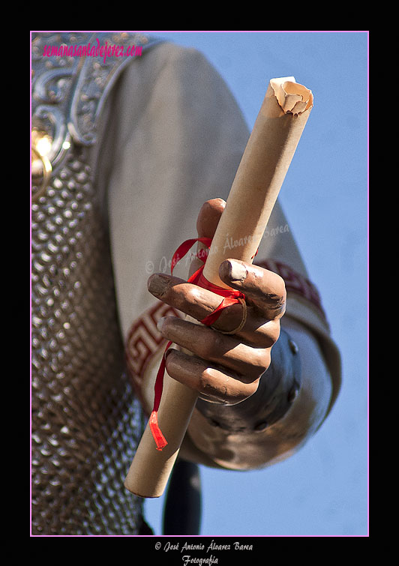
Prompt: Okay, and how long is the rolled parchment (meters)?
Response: Approximately 0.299 metres

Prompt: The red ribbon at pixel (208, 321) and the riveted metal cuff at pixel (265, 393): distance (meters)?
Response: Approximately 0.169 metres

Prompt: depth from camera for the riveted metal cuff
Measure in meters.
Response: Approximately 0.882 metres

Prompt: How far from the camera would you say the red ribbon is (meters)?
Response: Approximately 0.733 metres

